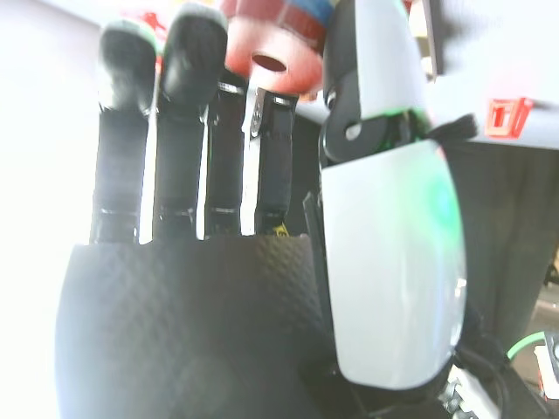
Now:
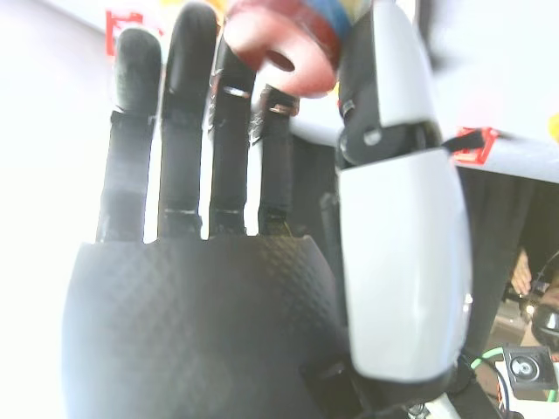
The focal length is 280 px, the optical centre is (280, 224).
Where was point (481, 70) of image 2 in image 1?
[512, 34]
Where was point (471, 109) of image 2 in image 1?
[502, 79]
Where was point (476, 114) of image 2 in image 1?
[508, 84]
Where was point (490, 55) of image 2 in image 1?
[522, 16]
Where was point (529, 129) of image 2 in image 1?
out of view
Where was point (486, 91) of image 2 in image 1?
[519, 57]
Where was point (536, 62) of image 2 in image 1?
out of view
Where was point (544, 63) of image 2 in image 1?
out of view
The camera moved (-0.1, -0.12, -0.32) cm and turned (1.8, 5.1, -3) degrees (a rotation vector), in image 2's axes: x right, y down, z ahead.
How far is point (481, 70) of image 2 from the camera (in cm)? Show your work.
Same point in image 1: (512, 34)
Lens distortion: too large to triangulate
Estimated depth ~ 18.9 cm
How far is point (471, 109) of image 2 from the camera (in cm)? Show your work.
Same point in image 1: (502, 79)
Lens distortion: too large to triangulate
Estimated depth ~ 26.2 cm
